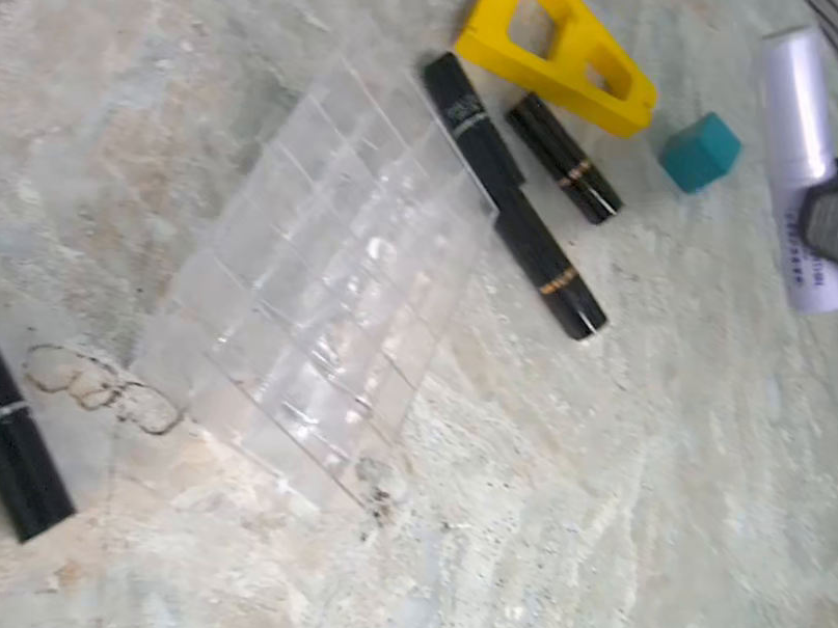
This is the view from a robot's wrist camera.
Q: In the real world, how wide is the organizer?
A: 11.3 centimetres
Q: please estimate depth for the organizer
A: 31.0 centimetres
